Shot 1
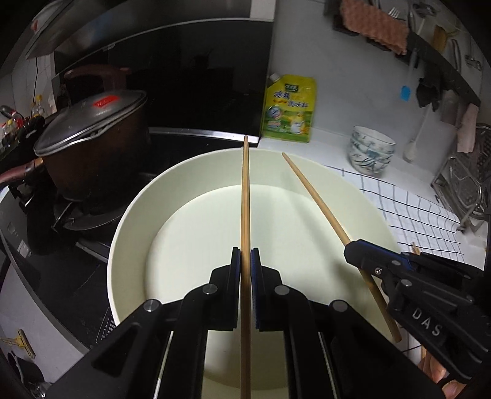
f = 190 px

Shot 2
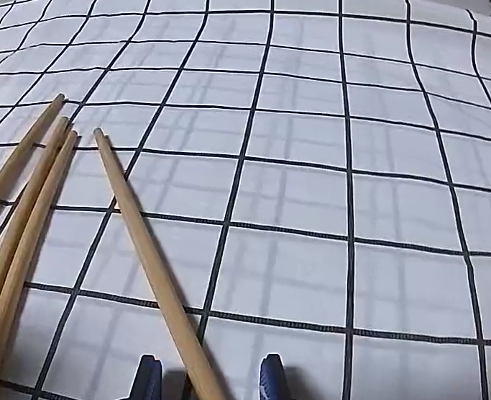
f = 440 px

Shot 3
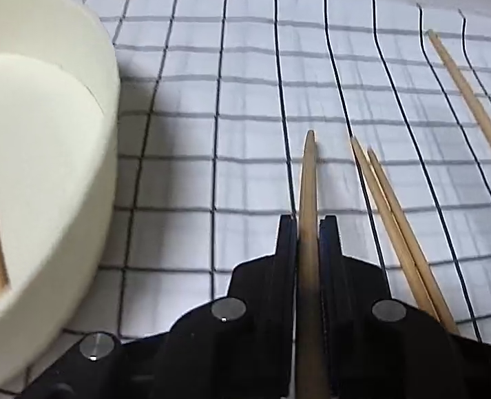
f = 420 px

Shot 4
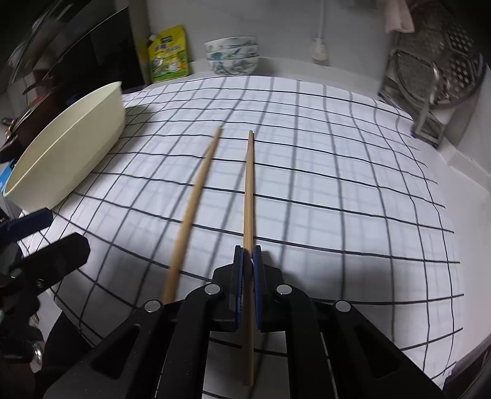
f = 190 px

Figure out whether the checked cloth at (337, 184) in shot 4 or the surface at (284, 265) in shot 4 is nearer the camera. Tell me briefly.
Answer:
Looks like the surface at (284, 265) in shot 4.
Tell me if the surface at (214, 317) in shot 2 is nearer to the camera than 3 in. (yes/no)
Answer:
no
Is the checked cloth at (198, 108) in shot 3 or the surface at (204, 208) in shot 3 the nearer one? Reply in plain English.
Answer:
The surface at (204, 208) in shot 3, by the look of it.
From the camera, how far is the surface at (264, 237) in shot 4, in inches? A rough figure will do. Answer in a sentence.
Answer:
It's roughly 5 in from the lens.
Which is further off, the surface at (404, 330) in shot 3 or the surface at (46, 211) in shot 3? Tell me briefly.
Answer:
The surface at (46, 211) in shot 3, by depth.
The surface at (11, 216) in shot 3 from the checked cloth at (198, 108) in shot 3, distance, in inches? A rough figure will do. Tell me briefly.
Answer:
Around 6 in, point to point.
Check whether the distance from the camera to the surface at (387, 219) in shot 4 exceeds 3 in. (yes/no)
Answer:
yes
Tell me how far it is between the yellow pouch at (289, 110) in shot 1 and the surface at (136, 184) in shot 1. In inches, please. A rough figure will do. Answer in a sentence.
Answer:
My estimate is 15 in.
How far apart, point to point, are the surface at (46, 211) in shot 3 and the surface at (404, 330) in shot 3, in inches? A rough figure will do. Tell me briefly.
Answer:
Around 8 in, point to point.
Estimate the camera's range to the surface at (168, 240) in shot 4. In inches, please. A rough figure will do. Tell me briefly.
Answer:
About 5 in from the camera.
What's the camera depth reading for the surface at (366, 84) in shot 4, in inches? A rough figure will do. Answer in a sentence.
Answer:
Its depth is about 14 in.
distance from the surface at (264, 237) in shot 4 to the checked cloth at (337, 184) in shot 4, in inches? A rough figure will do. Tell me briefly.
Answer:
Straight line: 4 in.
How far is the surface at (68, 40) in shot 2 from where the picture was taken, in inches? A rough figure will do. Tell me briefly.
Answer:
About 12 in.
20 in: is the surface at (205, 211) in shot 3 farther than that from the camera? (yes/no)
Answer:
no
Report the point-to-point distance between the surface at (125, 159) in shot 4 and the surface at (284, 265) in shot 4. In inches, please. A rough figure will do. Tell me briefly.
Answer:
Just about 9 in.
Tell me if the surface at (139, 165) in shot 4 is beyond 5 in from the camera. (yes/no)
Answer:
yes
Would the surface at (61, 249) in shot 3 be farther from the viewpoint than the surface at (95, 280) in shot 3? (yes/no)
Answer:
no
